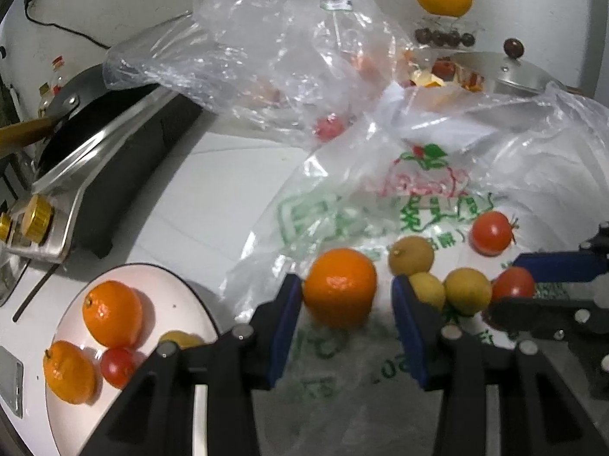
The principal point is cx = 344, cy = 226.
Question: Camera-frame coordinates of the pot lid (x right, y down, z forward), in cm?
Answer: [19.8, -16.3, 22.8]

